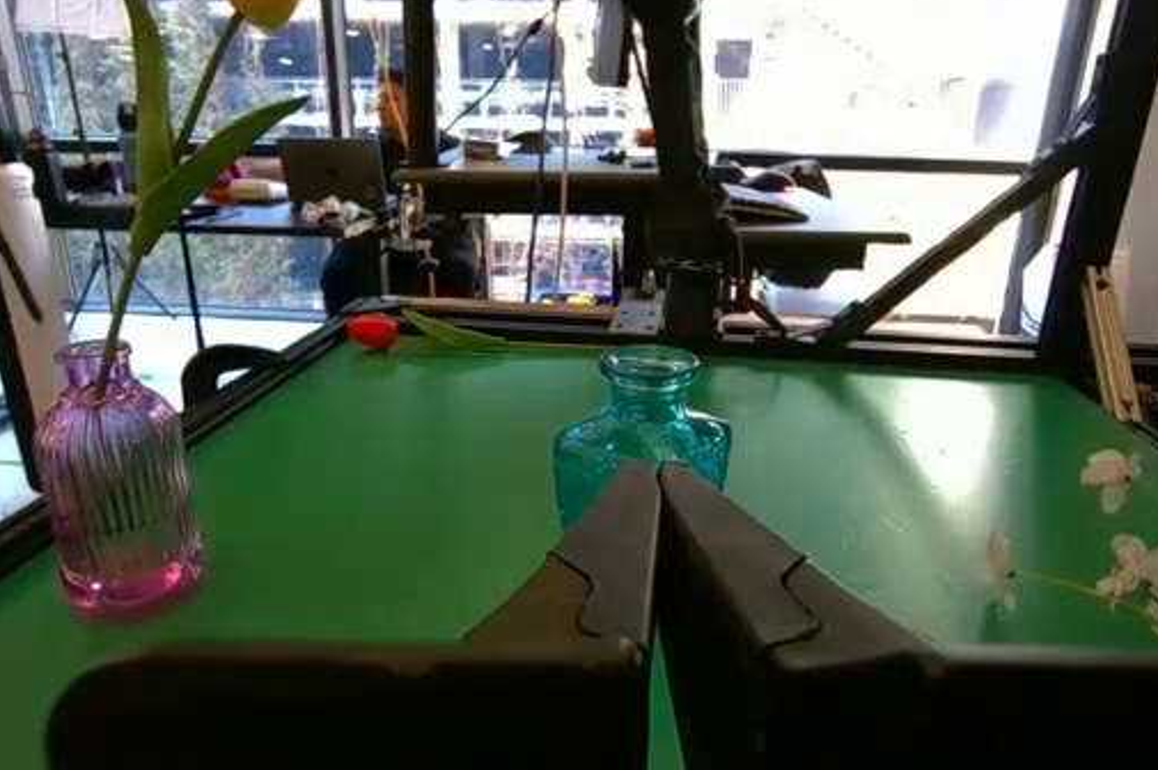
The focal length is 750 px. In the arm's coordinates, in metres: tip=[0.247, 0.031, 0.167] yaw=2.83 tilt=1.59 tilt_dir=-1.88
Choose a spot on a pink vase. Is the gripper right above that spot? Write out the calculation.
Pink vase: at (111, 441)
Where the gripper would land: below the picture
Offset right in the picture ≈ -0.231 m
Offset up in the picture ≈ 0.214 m
Picture right, in the arm's axes = (cos(yaw), sin(yaw)) = (cos(2.83), sin(2.83)) = (-0.952, 0.307)
Picture up, in the arm's axes = (-sin(yaw), cos(yaw)) = (-0.307, -0.952)
Move = offset right · picture right + offset up · picture up = -0.231 · (-0.952, 0.307) + 0.214 · (-0.307, -0.952) = (0.154, -0.275) m
Target = tip + move = (0.247, 0.031) + (0.154, -0.275) = (0.401, -0.244) m
Distance to move = √(0.154² + (-0.275)²) = 0.315 m
Lined up (within 0.02 m)? 0.315 ≥ 0.02, so no
